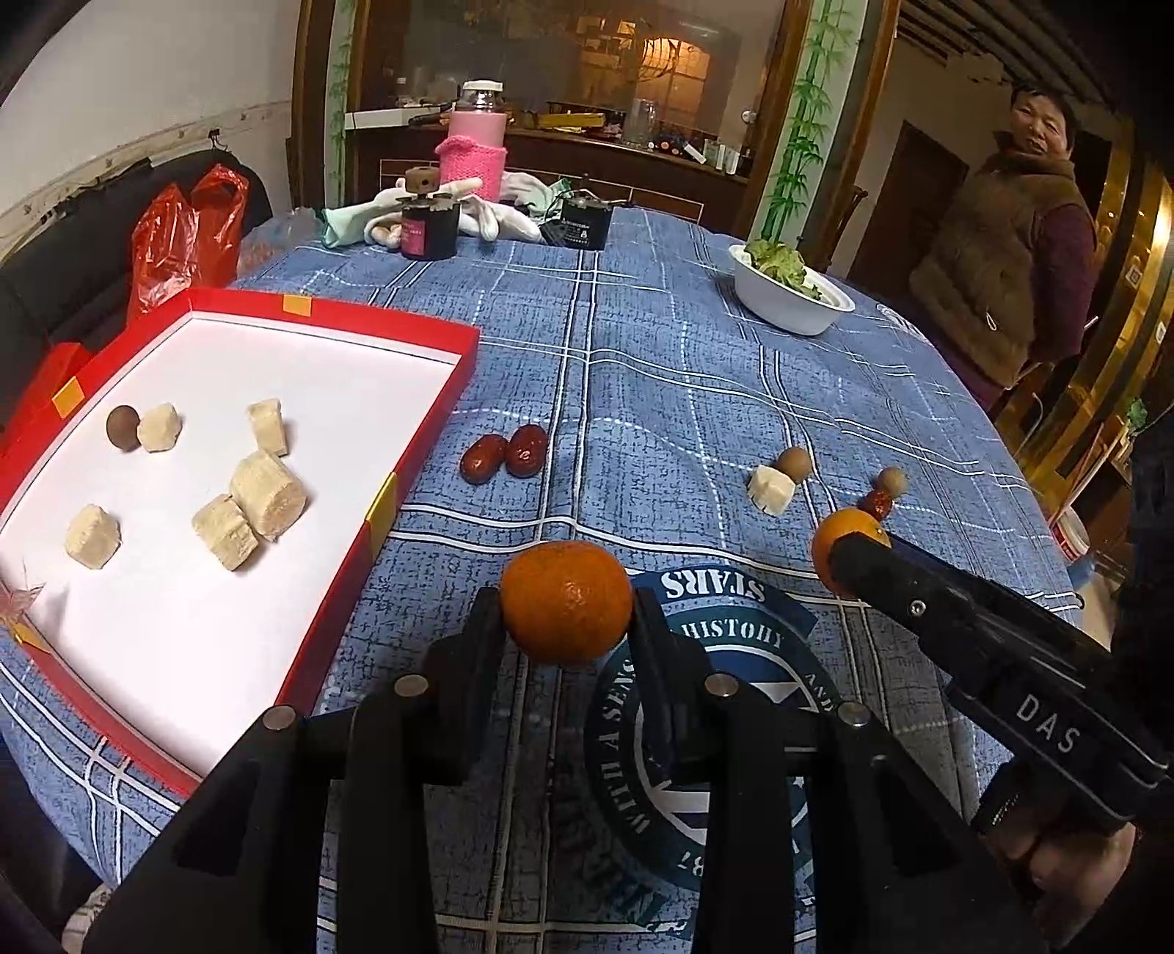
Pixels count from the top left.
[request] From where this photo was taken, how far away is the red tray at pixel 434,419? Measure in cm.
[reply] I'd estimate 20.2 centimeters.
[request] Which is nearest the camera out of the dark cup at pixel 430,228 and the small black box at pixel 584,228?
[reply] Should be the dark cup.
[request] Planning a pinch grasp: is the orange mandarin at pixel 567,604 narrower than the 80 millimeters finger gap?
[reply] Yes.
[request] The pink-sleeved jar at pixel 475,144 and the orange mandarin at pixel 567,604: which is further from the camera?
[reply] The pink-sleeved jar sits farther back.
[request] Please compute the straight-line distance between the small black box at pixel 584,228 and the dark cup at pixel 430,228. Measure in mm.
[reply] Roughly 171 millimeters.
